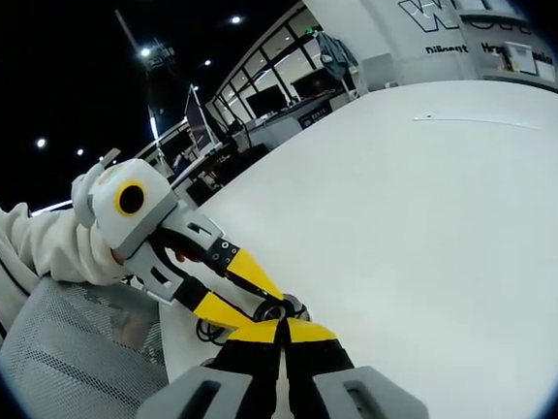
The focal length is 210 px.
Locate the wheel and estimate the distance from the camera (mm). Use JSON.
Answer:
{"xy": [276, 309], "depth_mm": 132}

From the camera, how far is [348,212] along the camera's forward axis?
0.700 ft

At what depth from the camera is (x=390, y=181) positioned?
0.710 feet

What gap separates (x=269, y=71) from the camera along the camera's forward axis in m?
3.82

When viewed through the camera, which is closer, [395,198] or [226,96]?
[395,198]

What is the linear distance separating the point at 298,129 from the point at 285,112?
1.316ft

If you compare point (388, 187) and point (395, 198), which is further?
point (388, 187)

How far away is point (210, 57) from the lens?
3.28 metres

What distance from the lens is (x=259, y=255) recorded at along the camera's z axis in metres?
0.23

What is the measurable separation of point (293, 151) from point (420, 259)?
0.47 meters

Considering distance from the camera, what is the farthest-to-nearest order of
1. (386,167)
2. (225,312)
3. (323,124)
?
(323,124) → (386,167) → (225,312)

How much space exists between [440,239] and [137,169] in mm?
244

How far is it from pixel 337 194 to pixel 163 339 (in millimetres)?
289

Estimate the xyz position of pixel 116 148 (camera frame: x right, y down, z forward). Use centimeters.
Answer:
(-407.2, -161.6, 381.9)

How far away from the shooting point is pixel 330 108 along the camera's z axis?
2110 mm

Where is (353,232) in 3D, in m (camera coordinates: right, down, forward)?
(0.071, 0.021, 0.186)

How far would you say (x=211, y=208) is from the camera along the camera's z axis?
0.50 metres

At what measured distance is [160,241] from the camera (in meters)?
0.17
